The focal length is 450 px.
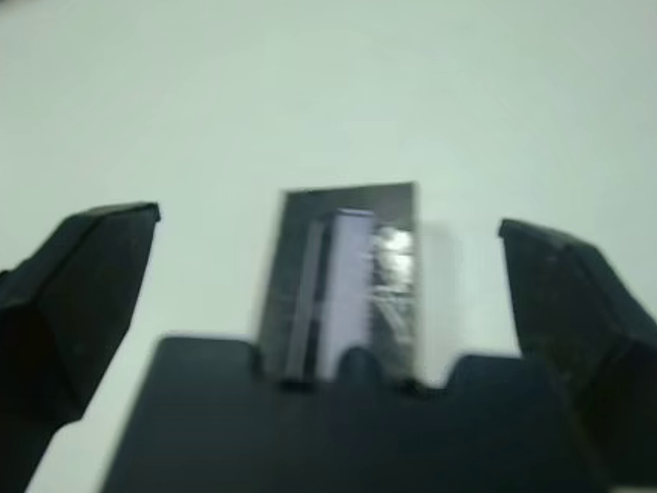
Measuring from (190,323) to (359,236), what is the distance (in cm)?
7.7

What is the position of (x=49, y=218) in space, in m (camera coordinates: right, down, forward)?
(-0.146, -0.015, 0.235)

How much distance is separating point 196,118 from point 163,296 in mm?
121

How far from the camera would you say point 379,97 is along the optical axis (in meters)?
0.245

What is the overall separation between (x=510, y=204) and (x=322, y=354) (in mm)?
104

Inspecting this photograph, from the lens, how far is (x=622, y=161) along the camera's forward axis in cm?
18.8

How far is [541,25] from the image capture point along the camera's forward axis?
25.2cm

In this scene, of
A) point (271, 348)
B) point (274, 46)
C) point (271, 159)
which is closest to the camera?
point (271, 348)

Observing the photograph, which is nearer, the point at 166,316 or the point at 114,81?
the point at 166,316

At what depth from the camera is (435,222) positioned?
189 mm

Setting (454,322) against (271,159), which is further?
(271,159)

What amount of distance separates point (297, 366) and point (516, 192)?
11.8 centimetres

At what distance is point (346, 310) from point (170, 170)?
0.143 meters

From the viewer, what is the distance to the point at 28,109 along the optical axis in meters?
0.309

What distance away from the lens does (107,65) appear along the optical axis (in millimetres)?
326

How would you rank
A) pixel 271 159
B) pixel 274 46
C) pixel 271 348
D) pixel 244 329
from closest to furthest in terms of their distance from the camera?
pixel 271 348
pixel 244 329
pixel 271 159
pixel 274 46

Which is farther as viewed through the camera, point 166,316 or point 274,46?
point 274,46

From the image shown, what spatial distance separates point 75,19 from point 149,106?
185 mm

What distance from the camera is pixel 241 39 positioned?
31.1 centimetres

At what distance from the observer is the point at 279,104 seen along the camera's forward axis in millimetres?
258

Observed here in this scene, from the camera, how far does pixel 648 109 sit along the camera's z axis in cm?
20.2

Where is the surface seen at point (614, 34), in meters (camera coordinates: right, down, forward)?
(0.147, -0.109, 0.236)

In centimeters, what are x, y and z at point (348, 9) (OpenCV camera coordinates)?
(1.3, -15.6, 30.5)
